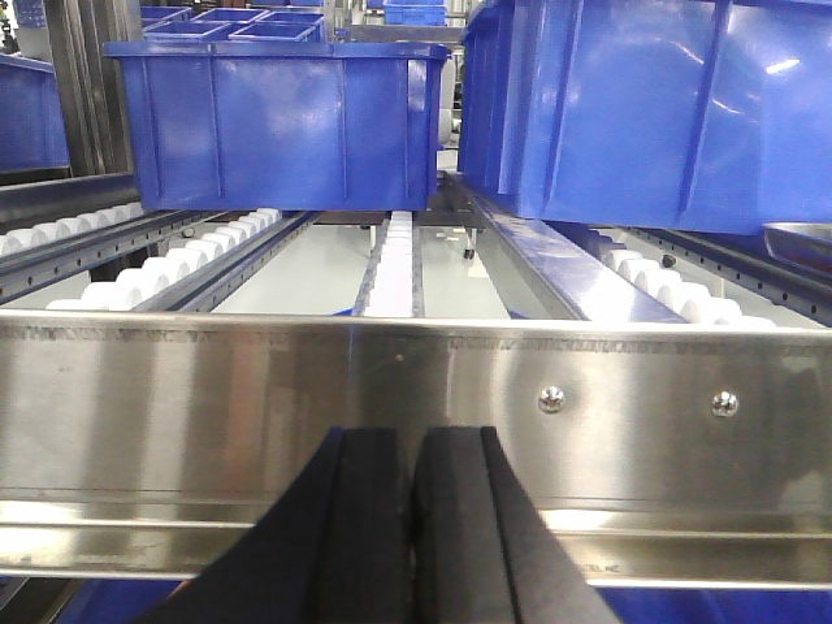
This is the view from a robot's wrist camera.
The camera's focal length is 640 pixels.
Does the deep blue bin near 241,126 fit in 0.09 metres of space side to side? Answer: Nope
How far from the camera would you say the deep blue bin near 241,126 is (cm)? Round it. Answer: The camera is separated from the deep blue bin near 241,126 by 68 centimetres.
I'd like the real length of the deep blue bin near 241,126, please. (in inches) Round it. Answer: The span of the deep blue bin near 241,126 along its longest direction is 13 inches.
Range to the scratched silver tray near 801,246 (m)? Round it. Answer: The scratched silver tray near 801,246 appears at a camera distance of 0.45 metres.
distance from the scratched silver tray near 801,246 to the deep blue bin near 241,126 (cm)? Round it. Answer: The straight-line distance between the scratched silver tray near 801,246 and the deep blue bin near 241,126 is 52 centimetres.
